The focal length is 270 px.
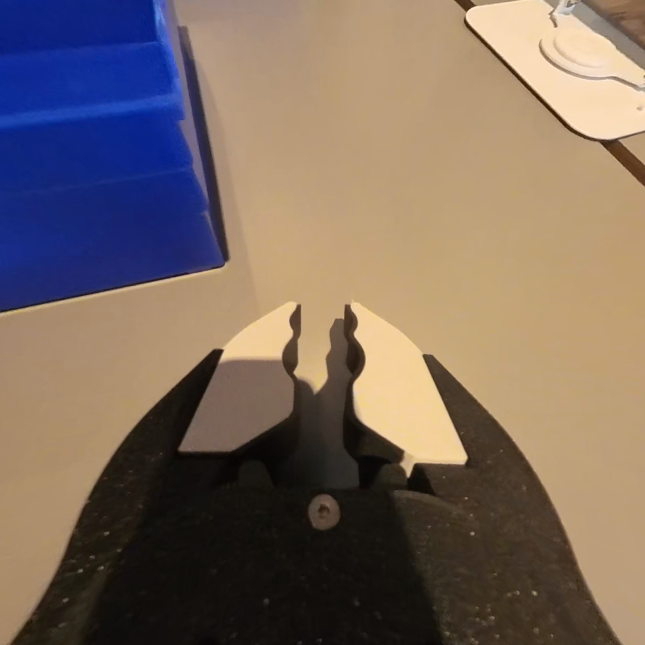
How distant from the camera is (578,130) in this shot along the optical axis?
9.59 inches

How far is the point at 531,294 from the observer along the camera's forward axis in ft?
0.61

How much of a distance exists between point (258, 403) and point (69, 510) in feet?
0.44

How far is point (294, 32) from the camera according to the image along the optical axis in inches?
11.12

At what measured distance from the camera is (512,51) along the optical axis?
283mm

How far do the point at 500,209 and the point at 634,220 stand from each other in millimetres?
107

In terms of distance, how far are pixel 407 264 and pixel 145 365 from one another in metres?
0.18

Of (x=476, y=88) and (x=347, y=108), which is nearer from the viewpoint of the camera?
(x=347, y=108)

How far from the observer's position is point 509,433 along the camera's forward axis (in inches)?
5.98

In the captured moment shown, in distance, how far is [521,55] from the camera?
282 mm

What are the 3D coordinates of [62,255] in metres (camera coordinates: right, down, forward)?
(-0.128, -0.033, 0.133)

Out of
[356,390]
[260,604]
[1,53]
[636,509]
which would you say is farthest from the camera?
[1,53]

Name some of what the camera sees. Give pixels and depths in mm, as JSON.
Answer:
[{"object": "blue bin", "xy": [87, 157], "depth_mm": 96}]

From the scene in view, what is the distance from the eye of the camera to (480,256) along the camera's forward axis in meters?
0.19

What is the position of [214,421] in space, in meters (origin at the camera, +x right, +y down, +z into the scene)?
(-0.027, 0.025, 0.068)

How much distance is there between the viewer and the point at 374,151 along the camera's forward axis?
226 millimetres

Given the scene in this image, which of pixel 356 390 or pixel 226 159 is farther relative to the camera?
pixel 226 159

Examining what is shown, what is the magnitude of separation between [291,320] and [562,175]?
0.27 metres
